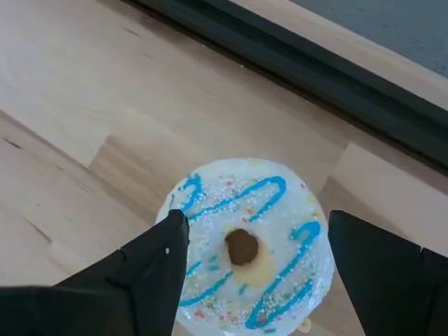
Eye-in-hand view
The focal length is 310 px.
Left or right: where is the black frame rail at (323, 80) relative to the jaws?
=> Right.
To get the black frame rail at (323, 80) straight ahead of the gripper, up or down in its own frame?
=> Up.
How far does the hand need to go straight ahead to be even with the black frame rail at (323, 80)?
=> 2.2 inches.
